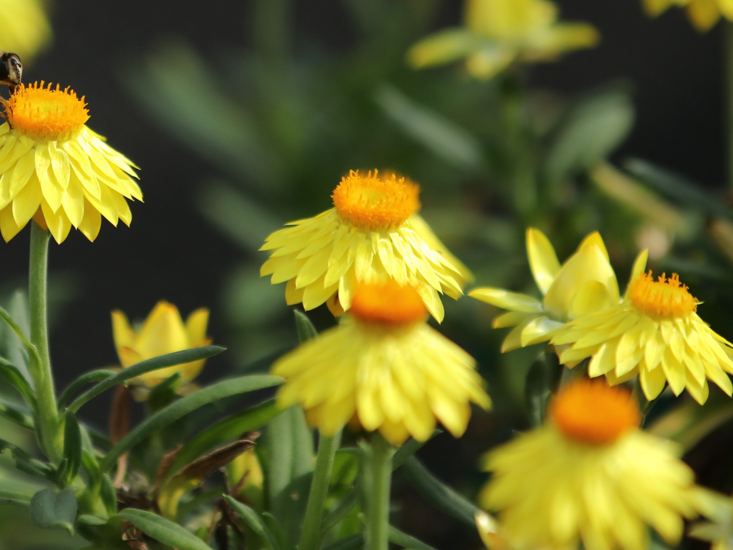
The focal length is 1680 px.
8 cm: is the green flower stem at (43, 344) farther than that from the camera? yes
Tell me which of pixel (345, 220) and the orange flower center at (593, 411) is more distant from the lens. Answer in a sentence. Of the pair pixel (345, 220) and the orange flower center at (593, 411), the one farther out is pixel (345, 220).
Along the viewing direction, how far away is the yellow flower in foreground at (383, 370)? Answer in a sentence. The yellow flower in foreground at (383, 370) sits 18.2 cm from the camera.
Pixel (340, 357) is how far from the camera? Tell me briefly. In camera coordinates, pixel (340, 357) has a depth of 18.4 cm.
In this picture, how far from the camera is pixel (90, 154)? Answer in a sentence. In this image, the depth of pixel (90, 154) is roughly 20.8 cm.
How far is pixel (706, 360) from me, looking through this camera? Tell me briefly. Pixel (706, 360) sits 19.6 cm from the camera.
